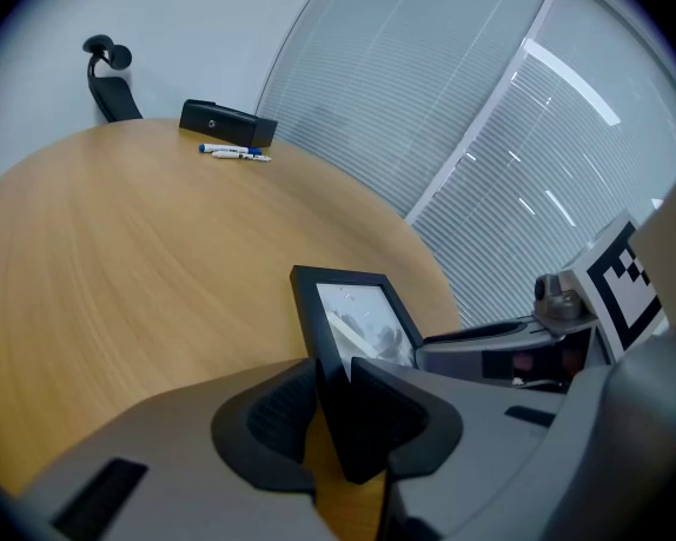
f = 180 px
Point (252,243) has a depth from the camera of 166 mm.
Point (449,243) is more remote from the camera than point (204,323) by 550 mm.
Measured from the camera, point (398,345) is 145 mm away.
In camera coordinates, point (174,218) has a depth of 136 mm.
